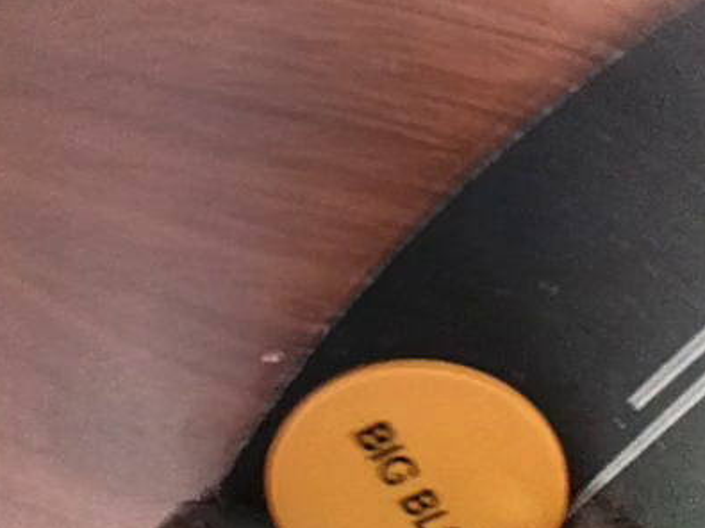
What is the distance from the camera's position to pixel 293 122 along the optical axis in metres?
0.09

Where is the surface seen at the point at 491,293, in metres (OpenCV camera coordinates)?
(0.021, 0.004, 0.087)

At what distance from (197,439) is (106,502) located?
2.9 cm

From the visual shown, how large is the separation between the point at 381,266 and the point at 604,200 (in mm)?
35

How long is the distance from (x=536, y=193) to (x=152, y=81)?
0.06 metres

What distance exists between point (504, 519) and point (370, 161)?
0.200ft

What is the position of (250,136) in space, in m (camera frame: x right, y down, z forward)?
(-0.016, -0.019, 0.090)

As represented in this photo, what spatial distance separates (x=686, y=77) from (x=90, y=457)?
12.4cm

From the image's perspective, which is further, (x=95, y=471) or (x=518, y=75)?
(x=95, y=471)

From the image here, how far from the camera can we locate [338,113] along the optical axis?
0.09 meters

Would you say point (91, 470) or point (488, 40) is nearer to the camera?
point (488, 40)

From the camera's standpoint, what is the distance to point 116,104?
92 millimetres

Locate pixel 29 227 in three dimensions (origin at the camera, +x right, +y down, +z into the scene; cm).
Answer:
(-5.9, -0.6, 9.9)

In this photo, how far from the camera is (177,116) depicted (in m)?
0.09

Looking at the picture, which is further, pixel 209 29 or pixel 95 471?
pixel 95 471

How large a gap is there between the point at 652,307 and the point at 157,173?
0.265 ft

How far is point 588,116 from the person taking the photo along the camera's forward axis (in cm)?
8.0

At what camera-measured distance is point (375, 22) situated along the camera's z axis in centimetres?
8.4

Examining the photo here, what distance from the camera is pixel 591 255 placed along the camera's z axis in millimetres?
84

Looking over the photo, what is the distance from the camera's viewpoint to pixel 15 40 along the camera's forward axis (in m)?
0.09

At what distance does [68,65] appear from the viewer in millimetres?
92
